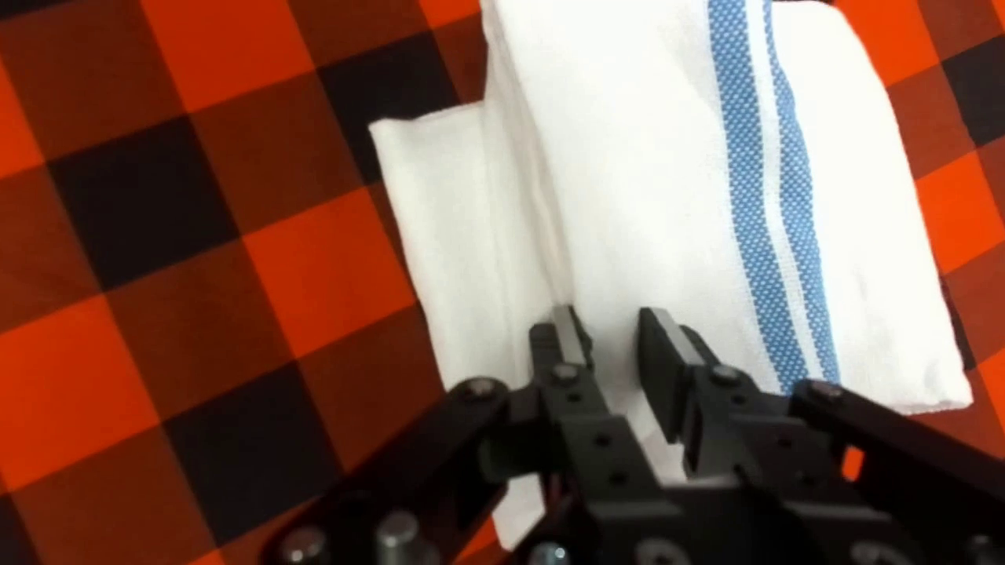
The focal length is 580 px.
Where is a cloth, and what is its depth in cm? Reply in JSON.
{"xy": [563, 209], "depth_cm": 15.5}
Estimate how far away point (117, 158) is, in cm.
16.7
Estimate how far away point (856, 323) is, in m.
0.171
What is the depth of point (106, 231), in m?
0.166
